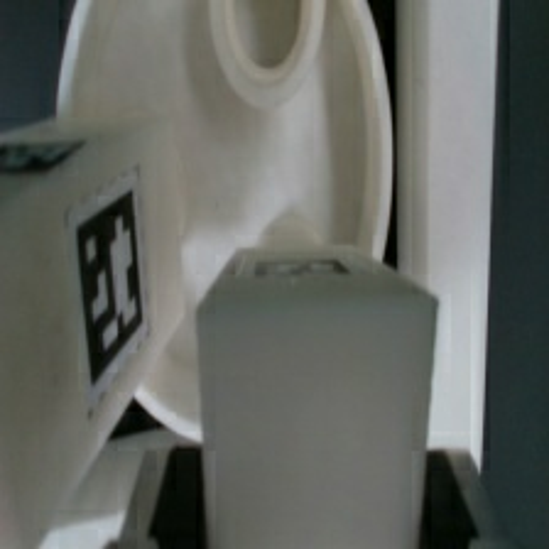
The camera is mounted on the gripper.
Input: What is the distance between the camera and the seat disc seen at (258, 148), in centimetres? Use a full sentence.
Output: From the lens, the seat disc seen at (258, 148) is about 13.5 centimetres away.
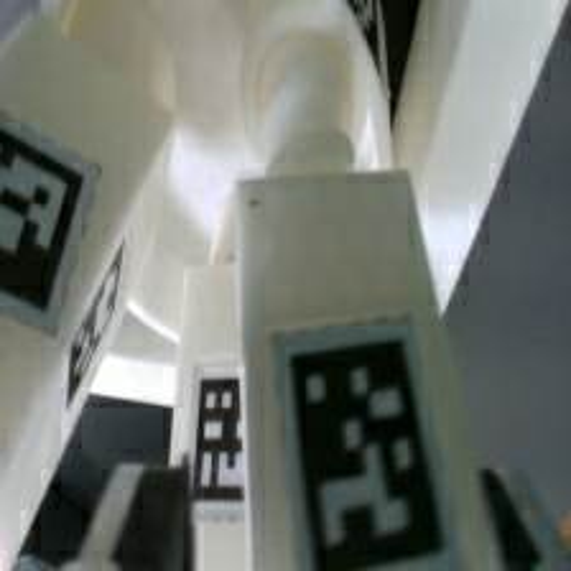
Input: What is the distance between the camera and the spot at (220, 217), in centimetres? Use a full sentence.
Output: From the lens, the spot at (220, 217) is about 15.0 centimetres away.
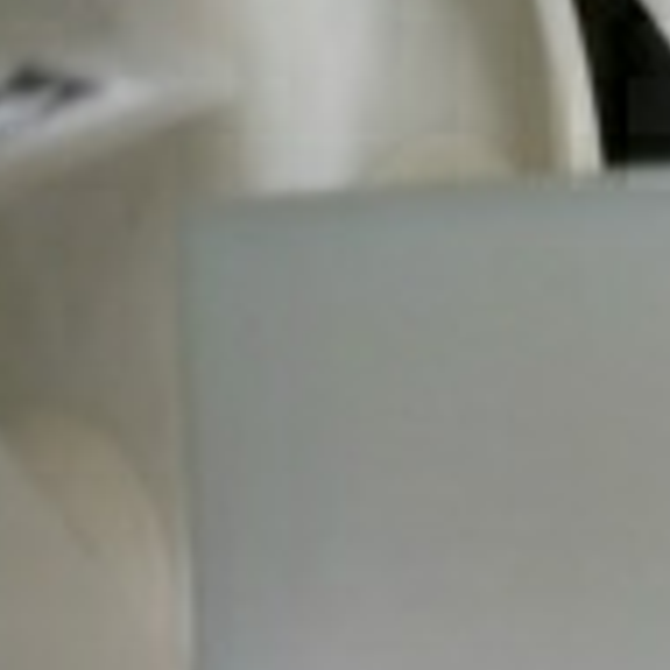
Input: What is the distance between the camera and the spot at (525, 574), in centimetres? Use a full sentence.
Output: From the lens, the spot at (525, 574) is about 7.2 centimetres away.
